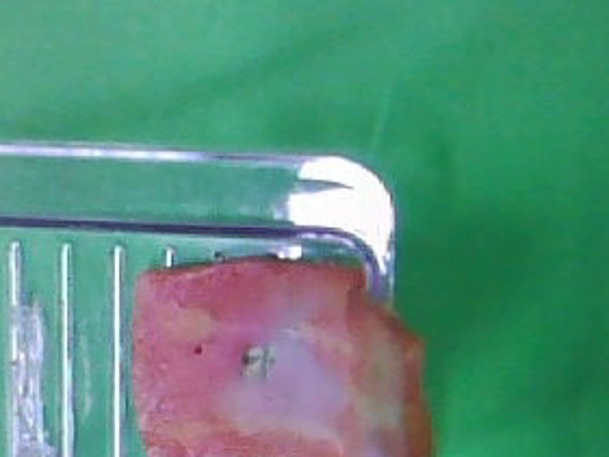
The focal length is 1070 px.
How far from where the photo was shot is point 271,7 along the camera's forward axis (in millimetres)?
218

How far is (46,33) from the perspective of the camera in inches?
8.92

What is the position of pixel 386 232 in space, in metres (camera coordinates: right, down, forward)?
(0.013, 0.001, 0.171)

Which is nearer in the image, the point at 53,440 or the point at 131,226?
the point at 131,226

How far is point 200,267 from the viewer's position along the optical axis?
22.1 cm

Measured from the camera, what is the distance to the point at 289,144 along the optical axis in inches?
8.63

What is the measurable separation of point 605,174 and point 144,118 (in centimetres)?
9.4

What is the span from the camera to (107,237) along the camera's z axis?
0.23 metres

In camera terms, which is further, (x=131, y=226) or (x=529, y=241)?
(x=529, y=241)

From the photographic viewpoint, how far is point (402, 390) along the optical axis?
13.6 cm

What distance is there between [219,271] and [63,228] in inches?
1.82

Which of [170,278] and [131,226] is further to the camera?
[170,278]

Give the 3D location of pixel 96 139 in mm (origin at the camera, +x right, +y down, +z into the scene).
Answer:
(-42, -18, 226)

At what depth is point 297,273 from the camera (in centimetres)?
21.5

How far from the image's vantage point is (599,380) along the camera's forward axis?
0.21 metres

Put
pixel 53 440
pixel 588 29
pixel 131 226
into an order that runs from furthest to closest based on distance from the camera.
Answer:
pixel 53 440, pixel 588 29, pixel 131 226

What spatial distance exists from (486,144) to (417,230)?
0.073 feet

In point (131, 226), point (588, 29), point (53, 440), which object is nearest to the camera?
point (131, 226)

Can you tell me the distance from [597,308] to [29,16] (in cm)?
12.9

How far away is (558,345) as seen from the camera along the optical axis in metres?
0.21

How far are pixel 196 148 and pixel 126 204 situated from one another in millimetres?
47

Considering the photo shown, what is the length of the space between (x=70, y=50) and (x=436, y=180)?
7.9cm

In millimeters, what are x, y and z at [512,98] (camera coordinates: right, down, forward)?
(41, -26, 211)
